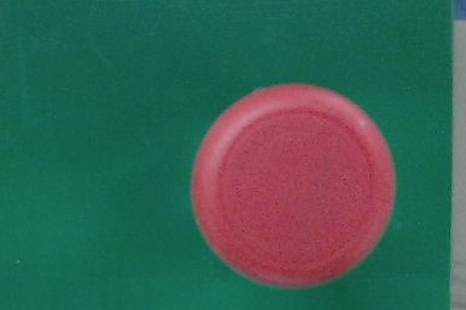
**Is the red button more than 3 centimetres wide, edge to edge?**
Yes.

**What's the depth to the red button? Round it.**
16 centimetres.

